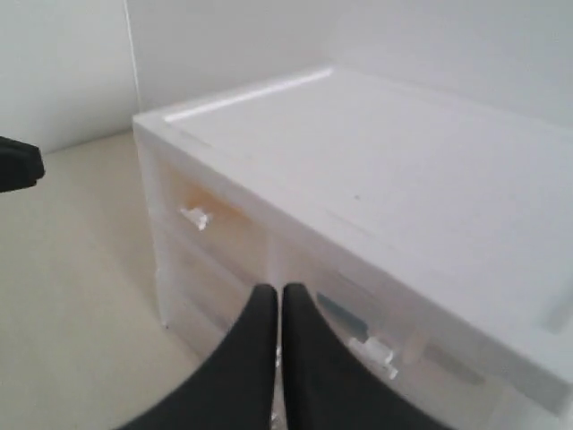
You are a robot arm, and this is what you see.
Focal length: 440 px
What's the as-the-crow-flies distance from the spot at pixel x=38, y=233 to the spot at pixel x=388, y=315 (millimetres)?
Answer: 567mm
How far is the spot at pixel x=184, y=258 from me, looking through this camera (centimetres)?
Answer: 39.7cm
